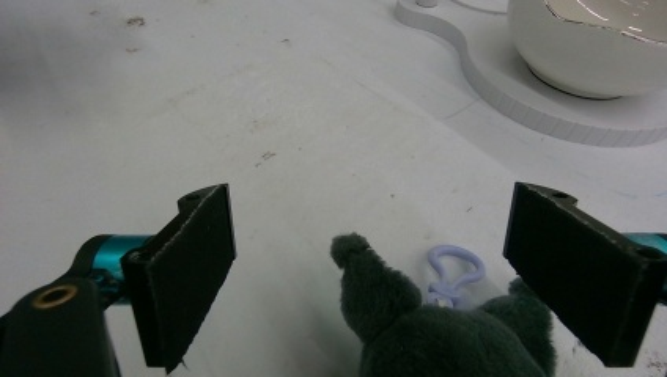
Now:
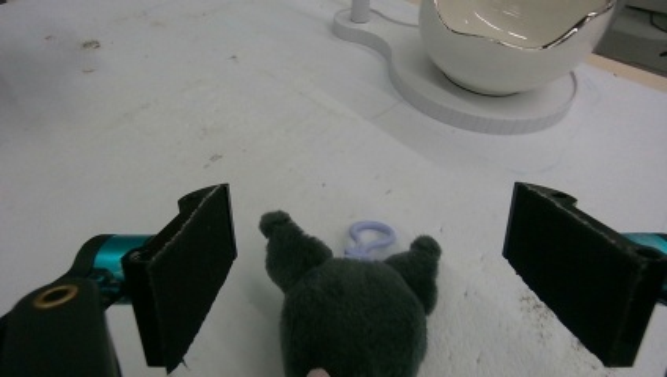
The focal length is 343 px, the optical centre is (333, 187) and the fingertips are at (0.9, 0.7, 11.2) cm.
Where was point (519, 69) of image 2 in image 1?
[629, 67]
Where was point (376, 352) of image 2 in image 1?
out of view
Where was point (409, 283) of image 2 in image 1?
[525, 344]
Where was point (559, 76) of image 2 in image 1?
out of view
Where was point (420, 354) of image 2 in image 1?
out of view
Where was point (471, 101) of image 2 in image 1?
[564, 104]
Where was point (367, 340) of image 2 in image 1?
out of view
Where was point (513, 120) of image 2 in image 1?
[621, 129]
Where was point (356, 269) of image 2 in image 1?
[467, 329]
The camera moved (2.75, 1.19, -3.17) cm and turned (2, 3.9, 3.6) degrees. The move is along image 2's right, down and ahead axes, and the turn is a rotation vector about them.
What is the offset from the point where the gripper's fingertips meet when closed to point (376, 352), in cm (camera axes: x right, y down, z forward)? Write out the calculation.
In image 1: out of view, so can't triangulate
Depth by eye ≈ 11.8 cm
Right of the camera = (x − centre x) × depth ÷ focal length = (376 − 333) × 11.8 ÷ 343 = 1.5 cm
Down from the camera = (y − centre y) × depth ÷ focal length = (352 − 187) × 11.8 ÷ 343 = 5.7 cm
From the fingertips = (right, down, depth) − fingertips = (1.5, 5.7, 11.8) − (0.9, 0.7, 11.2) = (0.6, 5.0, 0.6) cm
Between the fingers? no
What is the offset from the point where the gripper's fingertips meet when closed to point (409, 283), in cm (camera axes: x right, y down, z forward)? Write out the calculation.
In image 1: (525, 344)
Lens distortion: small
Corrected for the turn = (525, 344) rotated by (-2, -3.9, -3.6) degrees = (508, 341)
Disparity in x = 508 − 409 = 99 px
Pixels from centre = 508 − 333 = 175 px
Depth = (focal length × move right − pixels from centre × move ahead) ÷ disparity = (343 × 2.75 − 175 × (-3.17)) ÷ 99 = (943.25 − (-554.75)) ÷ 99 = 1498 ÷ 99 = 15.1 cm
Right of the camera = (x − centre x) × depth ÷ focal length = (409 − 333) × 15.1 ÷ 343 = 3.3 cm
Down from the camera = (y − centre y) × depth ÷ focal length = (283 − 187) × 15.1 ÷ 343 = 4.2 cm
From the fingertips = (right, down, depth) − fingertips = (3.3, 4.2, 15.1) − (0.9, 0.7, 11.2) = (2.4, 3.5, 3.9) cm
Between the fingers? no
